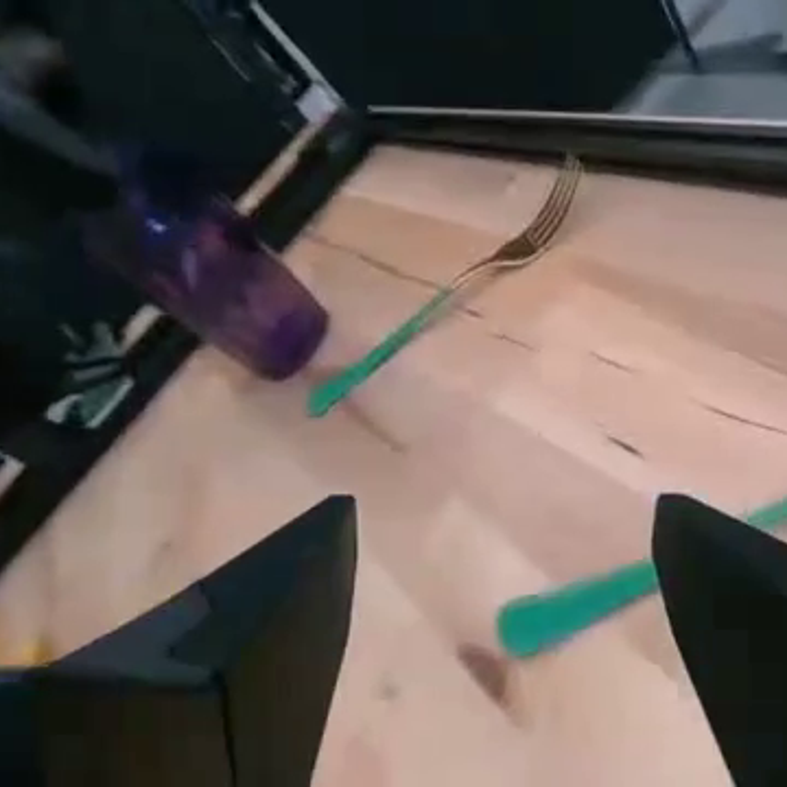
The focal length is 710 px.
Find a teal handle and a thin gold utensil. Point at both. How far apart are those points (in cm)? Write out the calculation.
Teal handle: at (329, 392), depth ~ 41.6 cm
Thin gold utensil: at (523, 250), depth ~ 38.0 cm
Gap across the image ~ 13.3 cm
Depth gap = 41.6 - 38.0 = 3.6 cm
Distance = sqrt(gap across the image**2 + depth gap**2) = sqrt(13.3**2 + 3.6**2) = 13.8 cm
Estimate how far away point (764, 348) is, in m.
0.26
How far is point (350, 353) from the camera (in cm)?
42.8
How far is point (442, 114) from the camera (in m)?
0.52
